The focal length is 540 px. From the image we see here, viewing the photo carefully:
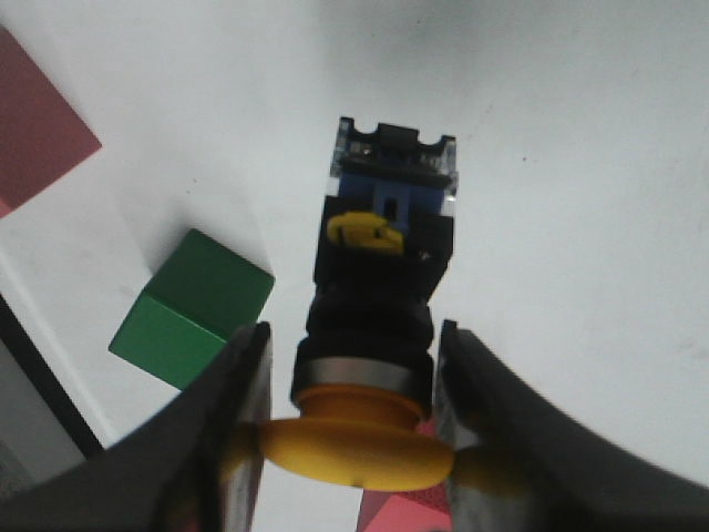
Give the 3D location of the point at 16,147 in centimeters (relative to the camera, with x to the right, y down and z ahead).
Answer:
(-12.0, -3.3, 19.4)

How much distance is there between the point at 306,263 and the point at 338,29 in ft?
0.351

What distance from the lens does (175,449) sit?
7.0cm

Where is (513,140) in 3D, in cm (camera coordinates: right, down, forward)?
(5.9, -3.8, 20.2)

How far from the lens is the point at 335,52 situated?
19.9cm

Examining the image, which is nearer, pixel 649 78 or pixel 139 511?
pixel 139 511

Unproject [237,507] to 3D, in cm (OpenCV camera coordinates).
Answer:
(-2.0, 4.5, 9.3)

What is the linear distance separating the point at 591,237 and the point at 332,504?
26.5 cm

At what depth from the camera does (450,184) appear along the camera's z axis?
12.1cm

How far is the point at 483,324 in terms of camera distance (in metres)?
0.255

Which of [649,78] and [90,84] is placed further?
[90,84]

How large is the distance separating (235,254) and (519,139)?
0.450 ft

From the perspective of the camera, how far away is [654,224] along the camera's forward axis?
0.209m

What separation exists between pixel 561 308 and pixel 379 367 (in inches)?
6.45

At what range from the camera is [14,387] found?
0.325 metres

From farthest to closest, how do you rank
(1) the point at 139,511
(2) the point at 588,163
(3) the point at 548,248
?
(3) the point at 548,248
(2) the point at 588,163
(1) the point at 139,511

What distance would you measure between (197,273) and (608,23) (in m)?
0.181

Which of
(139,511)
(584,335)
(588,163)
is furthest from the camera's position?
(584,335)

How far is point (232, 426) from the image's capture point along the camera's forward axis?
8.6 centimetres

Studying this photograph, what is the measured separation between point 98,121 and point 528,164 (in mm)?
180

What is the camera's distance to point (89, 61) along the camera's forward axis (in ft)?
0.727

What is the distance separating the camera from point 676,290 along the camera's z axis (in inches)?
8.81

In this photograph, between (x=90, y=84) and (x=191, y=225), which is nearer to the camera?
(x=90, y=84)
